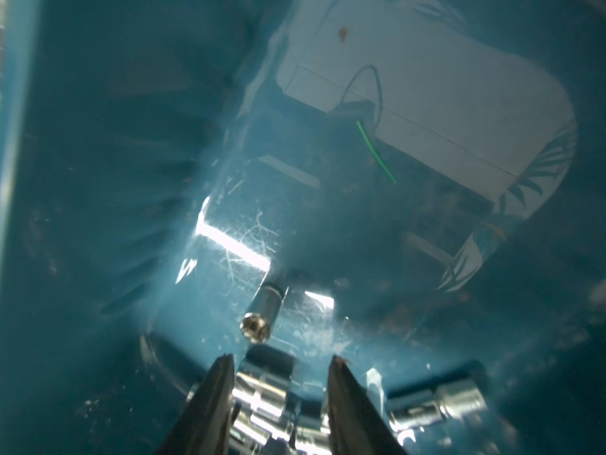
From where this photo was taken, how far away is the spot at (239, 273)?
About 11.3 cm.
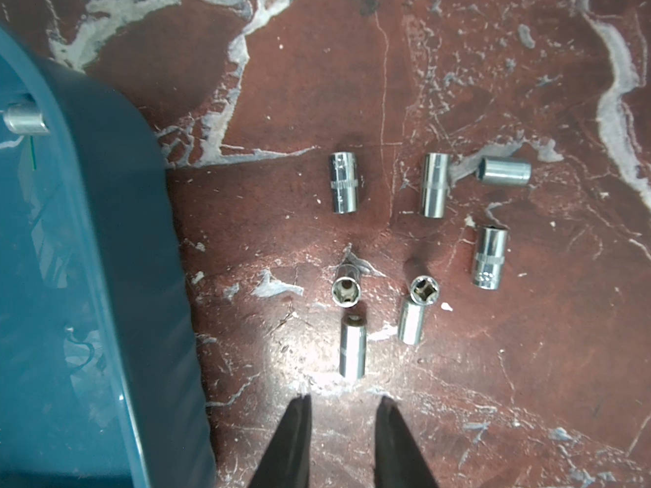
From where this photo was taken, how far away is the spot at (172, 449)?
About 13.6 cm.
